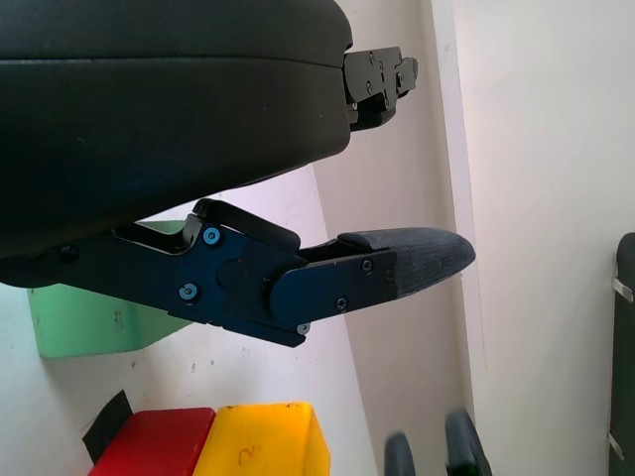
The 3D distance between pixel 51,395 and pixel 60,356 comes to 20 mm.
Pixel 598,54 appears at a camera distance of 377 mm.
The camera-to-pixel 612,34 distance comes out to 372 mm.
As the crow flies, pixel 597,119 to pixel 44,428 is 497 mm.
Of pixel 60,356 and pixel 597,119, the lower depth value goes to pixel 60,356.
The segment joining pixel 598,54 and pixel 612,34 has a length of 19 mm.
